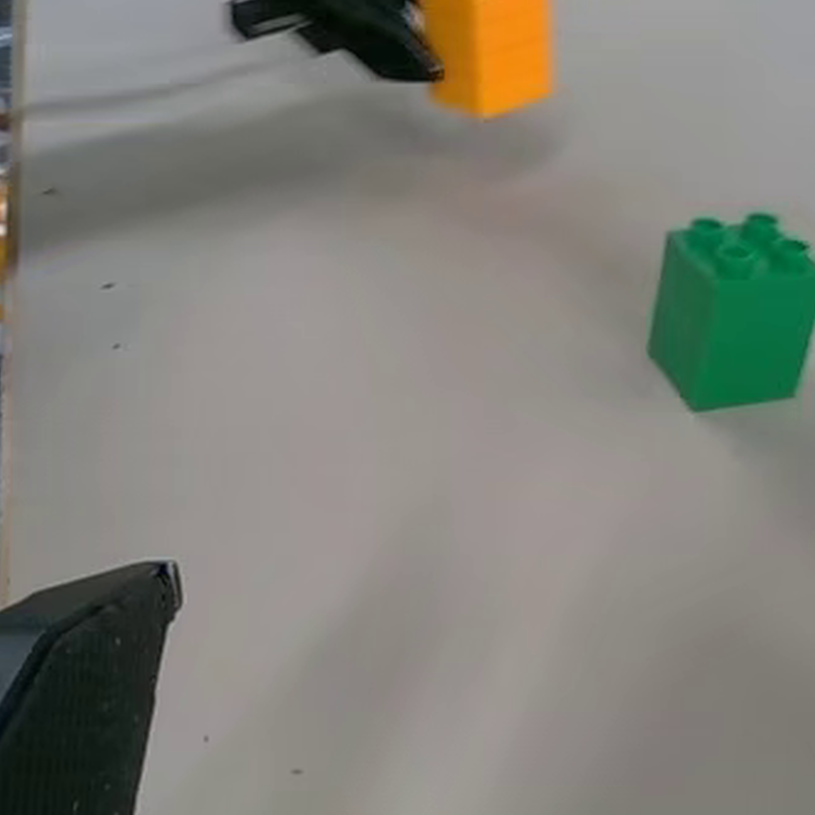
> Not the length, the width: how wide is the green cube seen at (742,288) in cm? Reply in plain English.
Best guess: 4.0 cm.
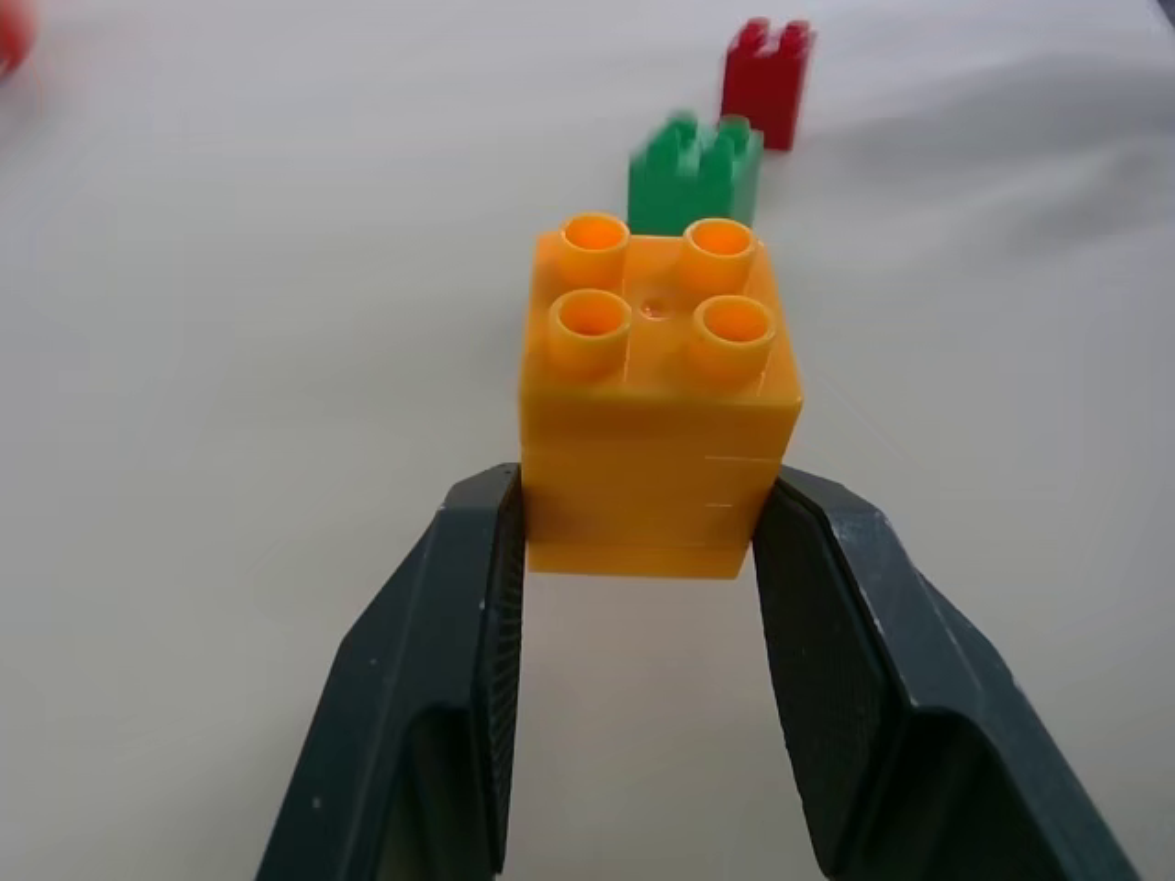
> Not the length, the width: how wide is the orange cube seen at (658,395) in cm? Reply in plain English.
Best guess: 3.3 cm.
